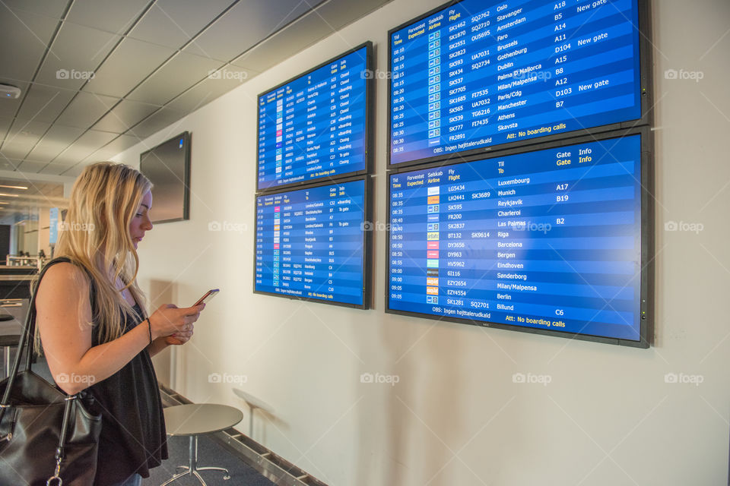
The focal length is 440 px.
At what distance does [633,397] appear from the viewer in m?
1.36

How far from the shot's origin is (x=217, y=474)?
9.11ft

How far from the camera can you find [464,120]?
1797mm

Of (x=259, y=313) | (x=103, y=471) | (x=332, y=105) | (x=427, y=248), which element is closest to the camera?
(x=103, y=471)

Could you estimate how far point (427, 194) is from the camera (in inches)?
75.6

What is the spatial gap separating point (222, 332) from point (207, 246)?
0.72 m

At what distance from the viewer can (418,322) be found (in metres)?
2.01

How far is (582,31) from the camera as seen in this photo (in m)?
1.47

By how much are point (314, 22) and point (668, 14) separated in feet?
5.47

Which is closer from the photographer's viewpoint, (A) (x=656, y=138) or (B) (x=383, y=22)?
(A) (x=656, y=138)

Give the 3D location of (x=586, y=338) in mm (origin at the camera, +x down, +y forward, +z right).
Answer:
(312, 1432, 724)

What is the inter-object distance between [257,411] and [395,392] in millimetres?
1355

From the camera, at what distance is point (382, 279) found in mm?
2170

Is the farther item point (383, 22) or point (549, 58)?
point (383, 22)

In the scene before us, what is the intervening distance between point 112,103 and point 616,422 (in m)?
4.06

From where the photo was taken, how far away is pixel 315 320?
256cm

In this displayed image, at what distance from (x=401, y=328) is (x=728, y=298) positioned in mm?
1233

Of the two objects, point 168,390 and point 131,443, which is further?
point 168,390

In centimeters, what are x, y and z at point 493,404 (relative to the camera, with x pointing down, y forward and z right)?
(63, 171, 50)

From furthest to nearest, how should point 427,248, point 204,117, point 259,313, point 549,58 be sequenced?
point 204,117 → point 259,313 → point 427,248 → point 549,58

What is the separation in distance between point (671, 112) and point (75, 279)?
1.74m

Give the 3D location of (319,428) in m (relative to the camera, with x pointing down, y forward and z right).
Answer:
(1.06, 2.49, -0.26)

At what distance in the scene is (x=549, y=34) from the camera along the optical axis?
1.56m
